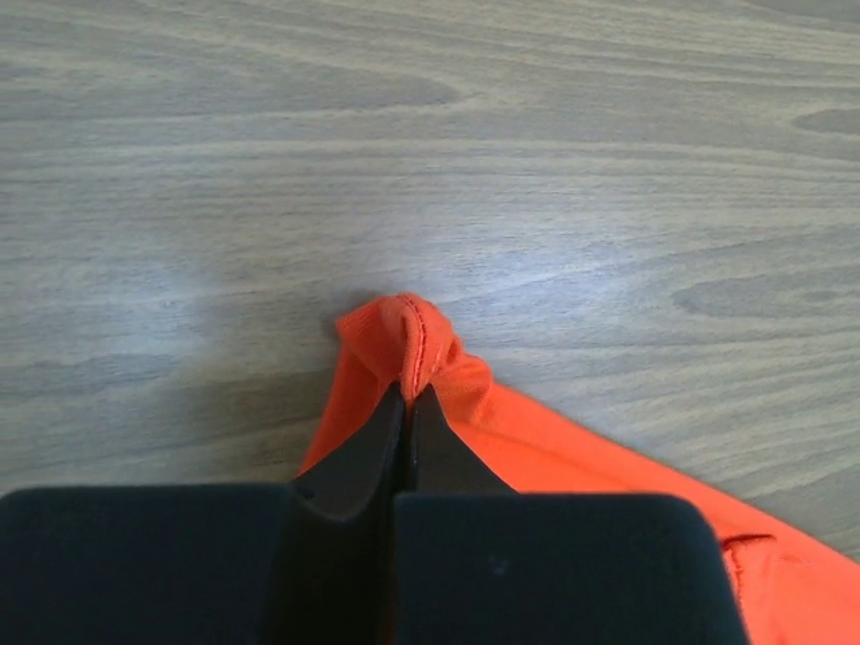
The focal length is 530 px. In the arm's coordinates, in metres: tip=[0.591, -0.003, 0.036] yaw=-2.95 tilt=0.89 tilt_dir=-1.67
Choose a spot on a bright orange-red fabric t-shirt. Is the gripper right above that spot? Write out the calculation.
Bright orange-red fabric t-shirt: pixel (796, 585)
Spot straight below the gripper: (398, 379)
Gap right in the picture: about 0.187 m
Gap up in the picture: about -0.106 m
Picture right, in the arm's axes = (cos(yaw), sin(yaw)) = (cos(-2.95), sin(-2.95)) = (-0.982, -0.190)
Picture up, in the arm's axes = (-sin(yaw), cos(yaw)) = (0.190, -0.982)
Move = gap right * picture right + gap up * picture up = 0.187 * (-0.982, -0.190) + (-0.106) * (0.190, -0.982) = (-0.204, 0.069) m
Goal = tip + move = (0.591, -0.003) + (-0.204, 0.069) = (0.387, 0.066) m
Length of the move = sqrt((-0.204)^2 + 0.069^2) = 0.215 m
Lined up (within 0.02 m)? 0.215 >= 0.02, so no
